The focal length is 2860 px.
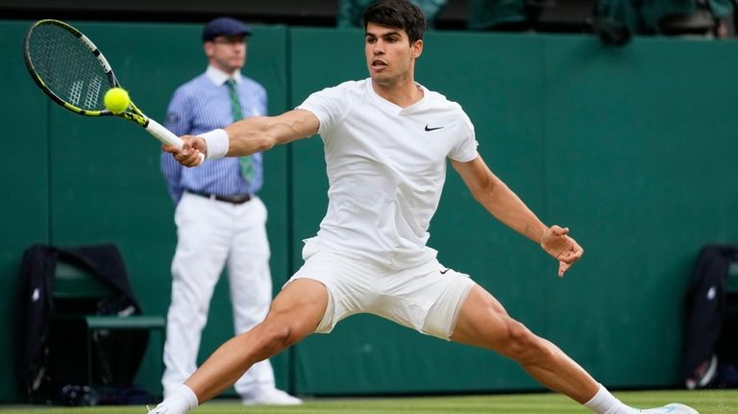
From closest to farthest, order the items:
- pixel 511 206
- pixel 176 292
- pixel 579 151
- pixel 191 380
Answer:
pixel 191 380 < pixel 511 206 < pixel 176 292 < pixel 579 151

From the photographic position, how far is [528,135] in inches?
945

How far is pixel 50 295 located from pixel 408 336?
329cm

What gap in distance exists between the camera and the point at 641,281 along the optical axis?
24328 millimetres

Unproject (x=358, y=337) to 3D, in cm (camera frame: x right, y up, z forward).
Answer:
(-8, -106, 2311)

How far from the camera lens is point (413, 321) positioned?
13.5m

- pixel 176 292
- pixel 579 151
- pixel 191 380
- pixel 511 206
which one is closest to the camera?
pixel 191 380

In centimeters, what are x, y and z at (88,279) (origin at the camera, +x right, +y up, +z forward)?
(-216, -56, 2200)

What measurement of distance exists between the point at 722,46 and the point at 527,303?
300cm

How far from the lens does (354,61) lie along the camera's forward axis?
23203 millimetres

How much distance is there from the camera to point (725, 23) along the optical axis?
96.1ft

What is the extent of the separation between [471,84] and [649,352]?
2.81 metres

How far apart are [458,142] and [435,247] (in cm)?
946

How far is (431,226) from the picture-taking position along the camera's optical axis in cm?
2341

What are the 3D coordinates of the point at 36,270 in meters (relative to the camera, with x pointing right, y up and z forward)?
(-2.48, -0.47, 21.37)

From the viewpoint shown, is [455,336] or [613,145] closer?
[455,336]

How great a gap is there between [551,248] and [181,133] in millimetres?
7071

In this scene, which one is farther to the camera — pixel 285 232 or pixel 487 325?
pixel 285 232

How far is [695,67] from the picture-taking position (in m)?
24.7

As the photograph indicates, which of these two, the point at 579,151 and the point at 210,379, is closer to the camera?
the point at 210,379

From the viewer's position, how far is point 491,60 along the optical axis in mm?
23844

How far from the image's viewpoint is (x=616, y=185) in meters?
24.3

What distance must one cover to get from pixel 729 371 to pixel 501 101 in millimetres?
2936
